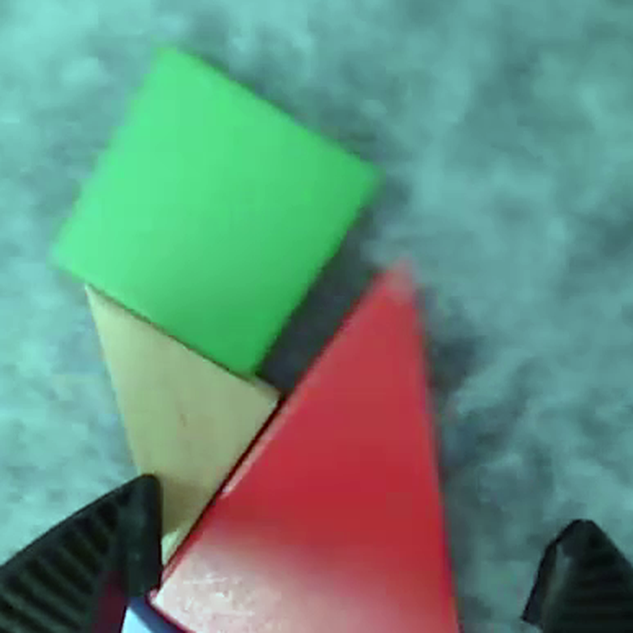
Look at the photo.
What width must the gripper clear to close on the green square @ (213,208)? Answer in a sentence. The width of the green square @ (213,208) is 1.4 inches.
